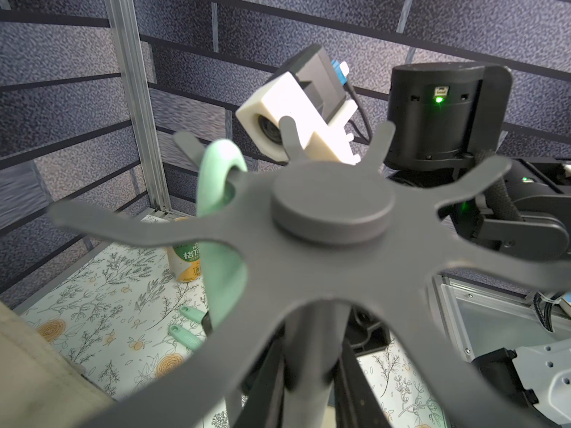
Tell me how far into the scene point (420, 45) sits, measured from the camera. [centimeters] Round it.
The depth is 38cm.
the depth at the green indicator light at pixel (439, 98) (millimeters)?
The green indicator light at pixel (439, 98) sits about 144mm away.
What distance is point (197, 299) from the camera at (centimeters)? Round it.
It's roughly 49cm from the lens.
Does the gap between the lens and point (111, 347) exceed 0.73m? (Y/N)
N.
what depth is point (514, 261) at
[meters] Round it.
The camera is 0.06m from point (514, 261).
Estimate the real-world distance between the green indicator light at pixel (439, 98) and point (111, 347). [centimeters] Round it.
The distance is about 53cm.
